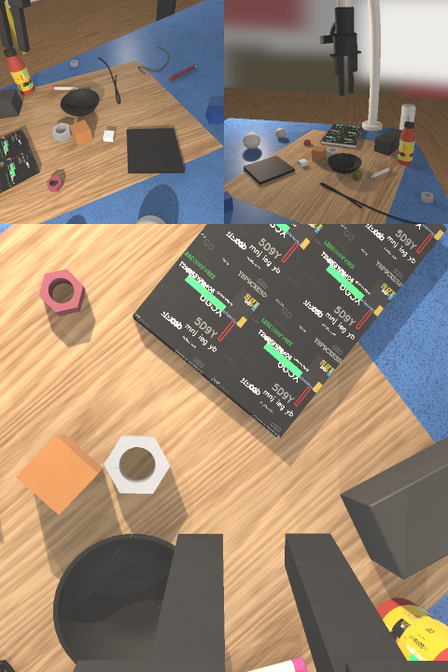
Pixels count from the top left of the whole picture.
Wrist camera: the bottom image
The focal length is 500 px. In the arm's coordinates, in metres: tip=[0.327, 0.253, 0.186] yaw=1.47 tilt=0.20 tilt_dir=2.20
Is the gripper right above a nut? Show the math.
Nut: at (128, 482)
Spot straight below the gripper: (192, 474)
Offset right in the image: about -0.045 m
Offset up in the image: about -0.002 m
Image right, in the arm's axes = (cos(yaw), sin(yaw)) = (cos(1.47), sin(1.47)) = (0.101, 0.995)
Image up, in the arm's axes = (-sin(yaw), cos(yaw)) = (-0.995, 0.101)
Move = offset right * image right + offset up * image up = -0.045 * (0.101, 0.995) + (-0.002) * (-0.995, 0.101) = (-0.003, -0.045) m
New position = tip + move = (0.327, 0.253) + (-0.003, -0.045) = (0.324, 0.208) m
Length of the move = sqrt((-0.003)^2 + (-0.045)^2) = 0.045 m
Lined up (within 0.02 m)? 0.045 >= 0.02, so no
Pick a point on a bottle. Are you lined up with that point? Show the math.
Bottle: at (426, 635)
Spot straight below the gripper: (192, 474)
Offset right in the image: about 0.146 m
Offset up in the image: about -0.103 m
Image right, in the arm's axes = (cos(yaw), sin(yaw)) = (cos(1.47), sin(1.47)) = (0.101, 0.995)
Image up, in the arm's axes = (-sin(yaw), cos(yaw)) = (-0.995, 0.101)
Move = offset right * image right + offset up * image up = 0.146 * (0.101, 0.995) + (-0.103) * (-0.995, 0.101) = (0.117, 0.135) m
New position = tip + move = (0.327, 0.253) + (0.117, 0.135) = (0.444, 0.388) m
Length of the move = sqrt(0.117^2 + 0.135^2) = 0.179 m
Lined up (within 0.02 m)? 0.179 >= 0.02, so no
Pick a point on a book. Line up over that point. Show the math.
Book: at (279, 305)
Spot straight below the gripper: (192, 474)
Offset right in the image: about 0.062 m
Offset up in the image: about 0.119 m
Image right, in the arm's axes = (cos(yaw), sin(yaw)) = (cos(1.47), sin(1.47)) = (0.101, 0.995)
Image up, in the arm's axes = (-sin(yaw), cos(yaw)) = (-0.995, 0.101)
Move = offset right * image right + offset up * image up = 0.062 * (0.101, 0.995) + 0.119 * (-0.995, 0.101) = (-0.112, 0.074) m
New position = tip + move = (0.327, 0.253) + (-0.112, 0.074) = (0.215, 0.327) m
Length of the move = sqrt((-0.112)^2 + 0.074^2) = 0.134 m
Lined up already (within 0.02 m)? 0.134 >= 0.02, so no
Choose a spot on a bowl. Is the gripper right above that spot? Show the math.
Bowl: at (113, 598)
Spot straight below the gripper: (192, 474)
Offset right in the image: about -0.059 m
Offset up in the image: about -0.087 m
Image right, in the arm's axes = (cos(yaw), sin(yaw)) = (cos(1.47), sin(1.47)) = (0.101, 0.995)
Image up, in the arm's axes = (-sin(yaw), cos(yaw)) = (-0.995, 0.101)
Move = offset right * image right + offset up * image up = -0.059 * (0.101, 0.995) + (-0.087) * (-0.995, 0.101) = (0.081, -0.067) m
New position = tip + move = (0.327, 0.253) + (0.081, -0.067) = (0.408, 0.186) m
Length of the move = sqrt(0.081^2 + (-0.067)^2) = 0.105 m
Lined up (within 0.02 m)? 0.105 >= 0.02, so no
